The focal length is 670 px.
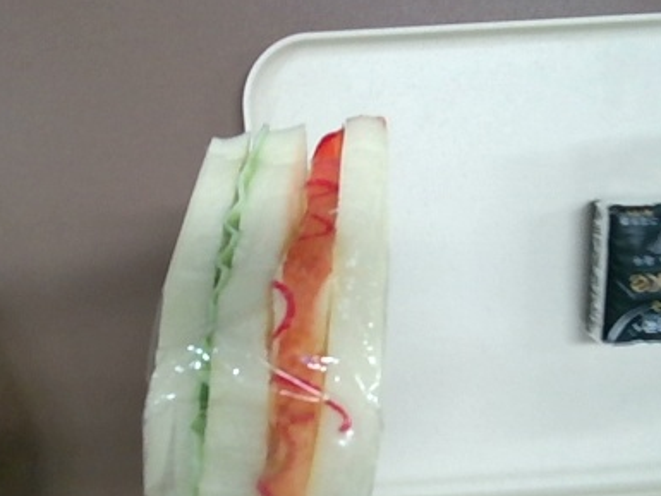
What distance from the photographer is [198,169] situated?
1.170ft

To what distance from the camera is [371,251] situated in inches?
5.43

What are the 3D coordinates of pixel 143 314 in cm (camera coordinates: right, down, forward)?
(-10.4, 3.8, 37.1)

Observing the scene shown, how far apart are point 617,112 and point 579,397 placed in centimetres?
16.0

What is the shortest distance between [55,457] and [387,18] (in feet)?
1.01

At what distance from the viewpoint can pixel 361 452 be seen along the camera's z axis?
0.12m

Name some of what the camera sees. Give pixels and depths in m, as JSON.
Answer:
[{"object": "tray", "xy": [514, 368], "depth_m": 0.374}, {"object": "packet", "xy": [649, 270], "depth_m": 0.345}, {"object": "sandwich", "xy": [277, 387], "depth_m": 0.121}]

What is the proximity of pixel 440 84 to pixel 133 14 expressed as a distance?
6.27 inches

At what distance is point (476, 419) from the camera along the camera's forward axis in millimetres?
380

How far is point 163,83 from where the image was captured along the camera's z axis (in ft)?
1.15

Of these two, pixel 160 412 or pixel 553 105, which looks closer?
pixel 160 412

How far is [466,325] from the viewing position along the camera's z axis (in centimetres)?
37.0

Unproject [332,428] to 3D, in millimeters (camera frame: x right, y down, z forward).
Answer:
(0, 33, 120)

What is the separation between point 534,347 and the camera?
372 mm

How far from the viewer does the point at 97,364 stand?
0.38 meters

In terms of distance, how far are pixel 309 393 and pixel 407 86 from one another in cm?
25.5

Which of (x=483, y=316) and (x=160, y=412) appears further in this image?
(x=483, y=316)

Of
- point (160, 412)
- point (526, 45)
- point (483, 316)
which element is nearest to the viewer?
point (160, 412)
